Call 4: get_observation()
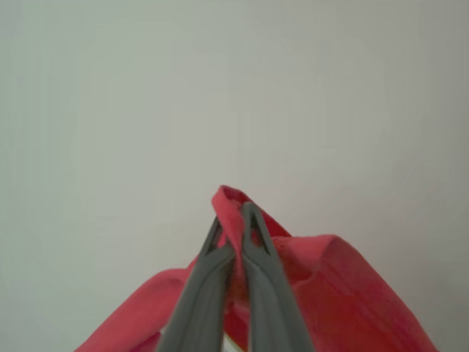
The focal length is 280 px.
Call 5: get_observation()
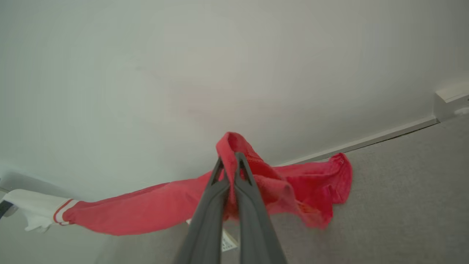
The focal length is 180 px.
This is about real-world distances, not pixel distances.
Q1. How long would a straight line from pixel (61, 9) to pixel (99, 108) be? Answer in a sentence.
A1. Pixel (61, 9) and pixel (99, 108) sit about 10.2 inches from each other.

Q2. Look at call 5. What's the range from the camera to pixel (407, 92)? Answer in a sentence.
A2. Pixel (407, 92) lies at roughly 15.1 inches from the camera.

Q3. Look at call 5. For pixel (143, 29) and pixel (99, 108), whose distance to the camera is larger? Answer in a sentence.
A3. Of pixel (143, 29) and pixel (99, 108), the one sitting further away is pixel (99, 108).

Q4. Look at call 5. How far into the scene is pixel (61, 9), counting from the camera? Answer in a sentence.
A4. The camera is separated from pixel (61, 9) by 13.3 inches.

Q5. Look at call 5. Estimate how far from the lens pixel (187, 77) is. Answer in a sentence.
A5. The estimated depth of pixel (187, 77) from the camera is 16.5 inches.

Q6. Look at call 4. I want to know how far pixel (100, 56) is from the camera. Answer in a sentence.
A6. Seen from the camera, pixel (100, 56) lies at a depth of 13.9 inches.

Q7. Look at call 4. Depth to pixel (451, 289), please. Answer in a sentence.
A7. The depth of pixel (451, 289) is 12.5 inches.

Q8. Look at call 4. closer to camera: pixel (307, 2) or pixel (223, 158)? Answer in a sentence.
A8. The nearer to the camera, of pixel (307, 2) and pixel (223, 158), is pixel (307, 2).

